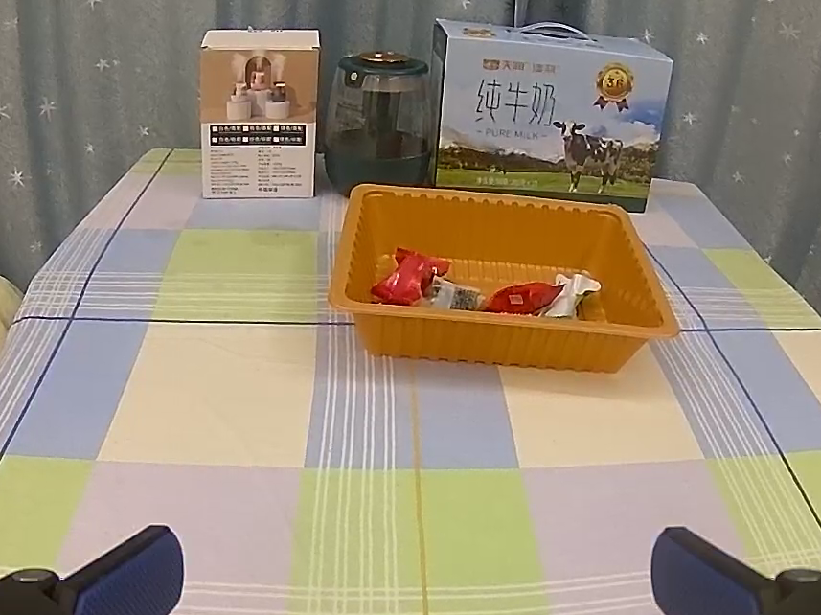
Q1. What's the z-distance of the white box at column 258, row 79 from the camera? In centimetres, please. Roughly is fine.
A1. 74

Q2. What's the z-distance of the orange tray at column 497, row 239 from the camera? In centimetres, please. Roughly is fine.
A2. 70

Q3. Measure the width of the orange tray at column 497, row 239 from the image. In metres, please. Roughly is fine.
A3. 0.28

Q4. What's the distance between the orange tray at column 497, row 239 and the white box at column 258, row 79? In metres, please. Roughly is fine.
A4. 0.32

